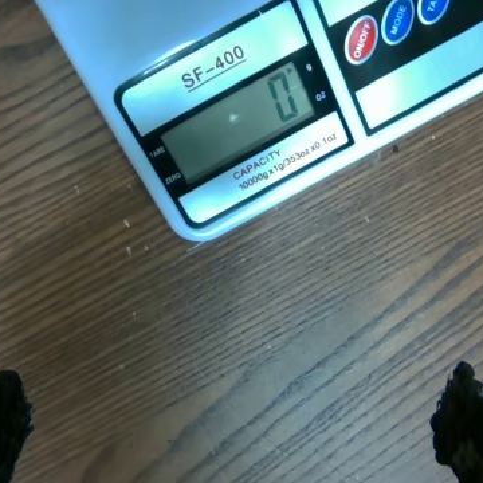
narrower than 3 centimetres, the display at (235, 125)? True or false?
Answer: True.
